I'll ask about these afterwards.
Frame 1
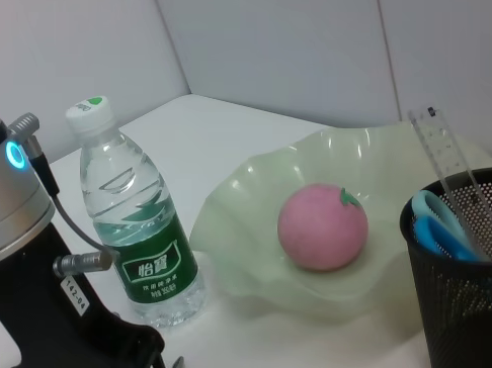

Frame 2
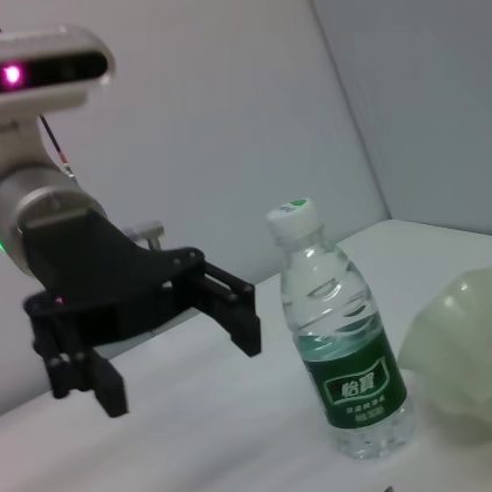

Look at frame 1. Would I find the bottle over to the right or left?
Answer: left
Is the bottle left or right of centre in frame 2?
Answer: right
